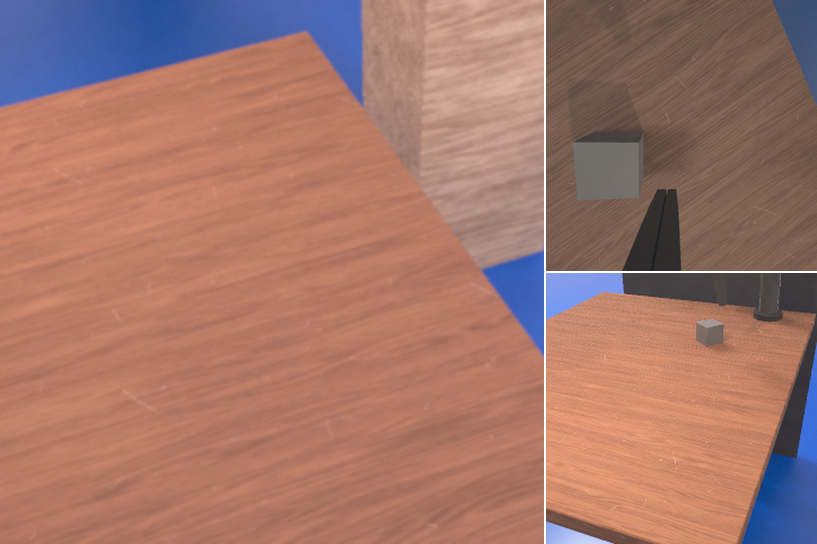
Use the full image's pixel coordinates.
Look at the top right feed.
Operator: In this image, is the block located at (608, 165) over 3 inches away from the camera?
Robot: Yes
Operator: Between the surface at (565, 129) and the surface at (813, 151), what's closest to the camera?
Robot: the surface at (565, 129)
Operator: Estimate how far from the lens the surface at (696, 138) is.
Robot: It's about 8.2 inches away.
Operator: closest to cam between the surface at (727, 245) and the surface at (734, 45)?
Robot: I'd say the surface at (734, 45).
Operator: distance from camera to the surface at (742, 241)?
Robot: Roughly 9.8 inches.
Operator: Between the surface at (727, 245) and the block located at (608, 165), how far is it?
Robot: Straight line: 8.3 inches.
